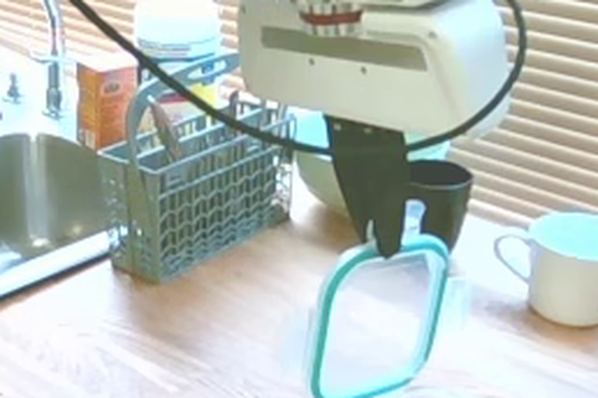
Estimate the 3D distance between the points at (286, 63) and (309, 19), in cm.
5.8
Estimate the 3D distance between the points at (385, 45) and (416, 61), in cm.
2.5
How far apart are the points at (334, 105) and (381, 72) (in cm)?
5.1
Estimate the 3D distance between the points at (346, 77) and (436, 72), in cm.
7.2
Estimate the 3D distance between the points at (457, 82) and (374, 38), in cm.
6.6
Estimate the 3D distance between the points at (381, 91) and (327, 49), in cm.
4.6
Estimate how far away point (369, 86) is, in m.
0.54
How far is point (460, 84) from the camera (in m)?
0.48
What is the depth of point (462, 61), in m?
0.47
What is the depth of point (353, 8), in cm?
51.4
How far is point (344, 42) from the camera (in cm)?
54.2
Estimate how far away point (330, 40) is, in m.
0.55
